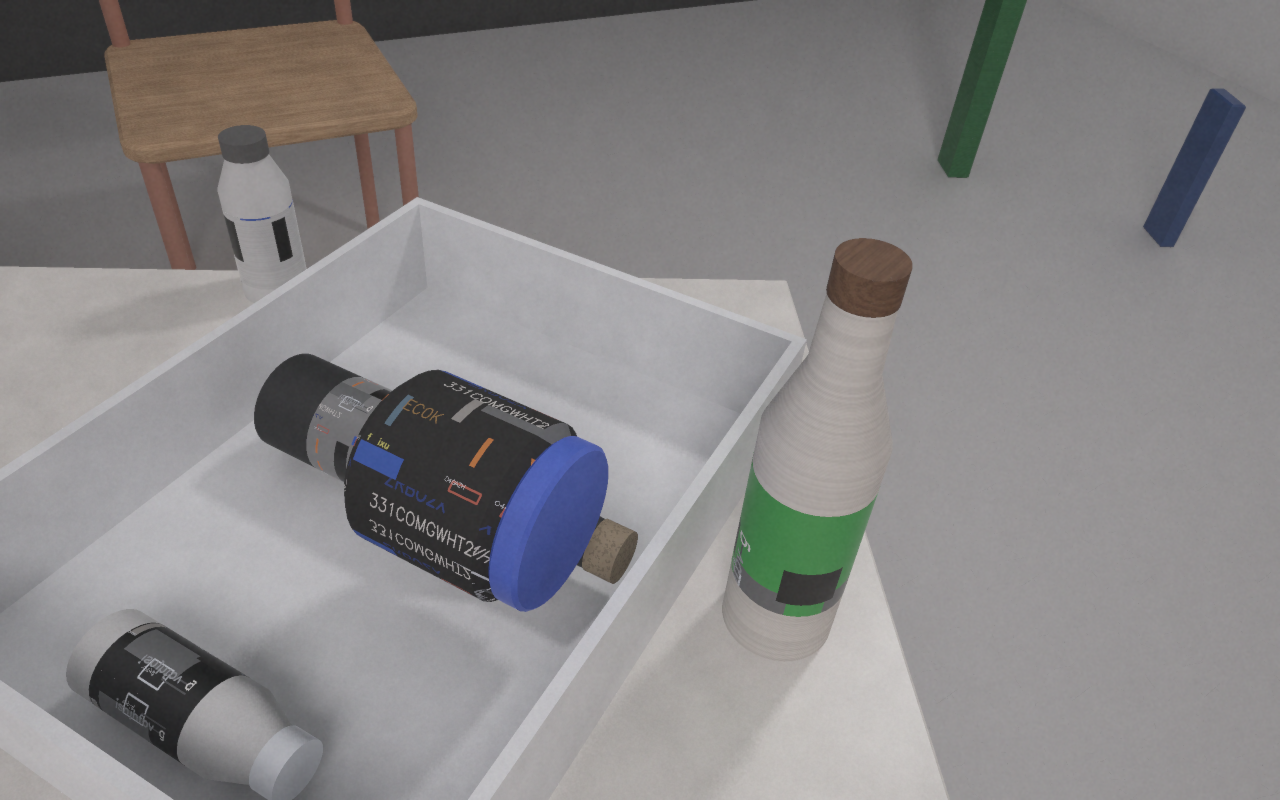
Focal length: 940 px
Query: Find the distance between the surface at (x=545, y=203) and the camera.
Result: 2207 mm
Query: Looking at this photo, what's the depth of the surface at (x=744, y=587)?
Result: 474 mm
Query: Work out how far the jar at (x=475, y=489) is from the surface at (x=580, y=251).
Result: 1708 mm
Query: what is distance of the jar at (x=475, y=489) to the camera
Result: 397 mm
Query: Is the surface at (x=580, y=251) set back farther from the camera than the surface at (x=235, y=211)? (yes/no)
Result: yes
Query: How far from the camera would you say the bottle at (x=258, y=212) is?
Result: 641 mm
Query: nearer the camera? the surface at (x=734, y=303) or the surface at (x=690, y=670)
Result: the surface at (x=690, y=670)
